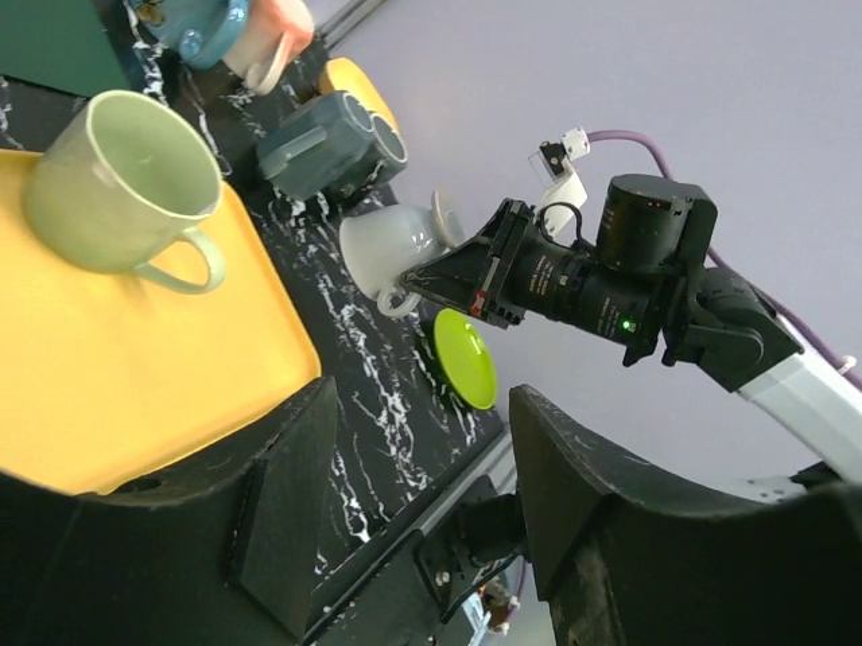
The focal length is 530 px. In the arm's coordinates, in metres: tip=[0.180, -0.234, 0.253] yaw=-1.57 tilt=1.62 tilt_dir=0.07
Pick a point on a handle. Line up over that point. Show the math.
Handle: at (193, 236)
Spot straight below the gripper: (28, 579)
Offset right in the image ~ -0.033 m, ignoring height (the point only appears right of the landing spot because of the viewpoint)
Offset up in the image ~ 0.183 m
Image right, in the arm's axes = (cos(yaw), sin(yaw)) = (cos(-1.57), sin(-1.57)) = (0.001, -1.000)
Image up, in the arm's axes = (-sin(yaw), cos(yaw)) = (1.000, 0.001)
Move = offset right * image right + offset up * image up = -0.033 * (0.001, -1.000) + 0.183 * (1.000, 0.001) = (0.183, 0.033) m
Goal = tip + move = (0.180, -0.234) + (0.183, 0.033) = (0.363, -0.201) m
Length of the move = sqrt(0.183**2 + 0.033**2) = 0.186 m
Lined up to begin with (within 0.02 m)? 0.186 >= 0.02, so no
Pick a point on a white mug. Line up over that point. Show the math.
White mug: at (396, 238)
Spot straight below the gripper: (28, 579)
Offset right in the image ~ 0.103 m
Offset up in the image ~ 0.296 m
Image right, in the arm's axes = (cos(yaw), sin(yaw)) = (cos(-1.57), sin(-1.57)) = (0.001, -1.000)
Image up, in the arm's axes = (-sin(yaw), cos(yaw)) = (1.000, 0.001)
Move = offset right * image right + offset up * image up = 0.103 * (0.001, -1.000) + 0.296 * (1.000, 0.001) = (0.296, -0.103) m
Goal = tip + move = (0.180, -0.234) + (0.296, -0.103) = (0.476, -0.337) m
Length of the move = sqrt(0.296**2 + (-0.103)**2) = 0.313 m
Lined up to begin with (within 0.02 m)? 0.313 >= 0.02, so no
